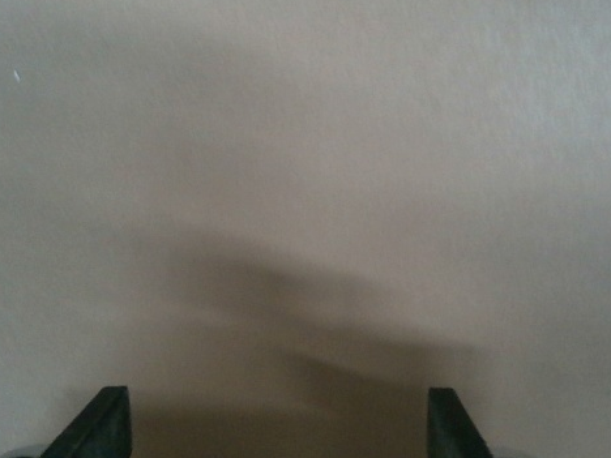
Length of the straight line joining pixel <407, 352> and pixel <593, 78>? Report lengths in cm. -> 12.7
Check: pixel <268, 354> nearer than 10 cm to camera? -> No.
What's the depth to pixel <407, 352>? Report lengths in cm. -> 21.4
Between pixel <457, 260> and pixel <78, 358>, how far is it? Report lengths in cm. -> 16.7
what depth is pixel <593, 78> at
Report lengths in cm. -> 17.8
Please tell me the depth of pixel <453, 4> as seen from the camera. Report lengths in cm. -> 17.2
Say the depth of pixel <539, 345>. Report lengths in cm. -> 21.1
